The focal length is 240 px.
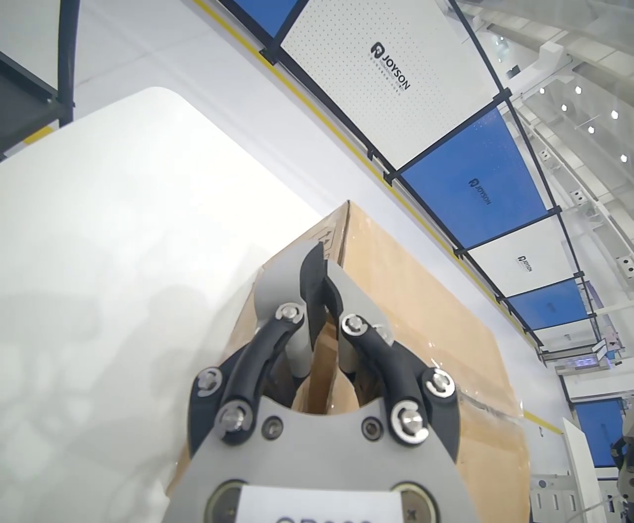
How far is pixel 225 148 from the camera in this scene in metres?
0.35

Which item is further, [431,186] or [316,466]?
[431,186]

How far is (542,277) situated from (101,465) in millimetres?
4297

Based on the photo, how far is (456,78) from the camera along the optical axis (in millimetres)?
1678

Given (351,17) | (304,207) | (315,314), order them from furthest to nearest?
(351,17) > (304,207) > (315,314)

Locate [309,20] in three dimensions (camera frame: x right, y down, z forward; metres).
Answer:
(-0.091, -1.687, 1.552)

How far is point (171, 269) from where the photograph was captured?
0.789 feet

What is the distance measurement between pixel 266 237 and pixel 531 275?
4.01 m

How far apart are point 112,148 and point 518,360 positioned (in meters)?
4.69

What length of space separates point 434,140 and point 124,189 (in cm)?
239.4

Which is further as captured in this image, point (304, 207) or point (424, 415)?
point (304, 207)

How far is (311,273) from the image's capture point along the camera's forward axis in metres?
0.11

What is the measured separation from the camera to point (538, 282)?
3.17m

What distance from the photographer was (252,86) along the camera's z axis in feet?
4.93

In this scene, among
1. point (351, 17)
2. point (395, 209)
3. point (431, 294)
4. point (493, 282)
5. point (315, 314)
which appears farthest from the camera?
point (493, 282)

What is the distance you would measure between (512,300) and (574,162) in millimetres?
2810

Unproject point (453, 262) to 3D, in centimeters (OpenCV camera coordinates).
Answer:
(158.0, 0.3, 283.1)

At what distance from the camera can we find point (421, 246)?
7.710ft

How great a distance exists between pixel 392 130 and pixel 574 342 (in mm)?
5333

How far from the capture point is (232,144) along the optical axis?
360 mm

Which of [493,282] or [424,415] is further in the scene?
[493,282]

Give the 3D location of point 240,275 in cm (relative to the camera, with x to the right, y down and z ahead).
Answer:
(-10.0, 1.6, 29.0)

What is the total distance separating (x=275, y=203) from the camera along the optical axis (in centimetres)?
37.5
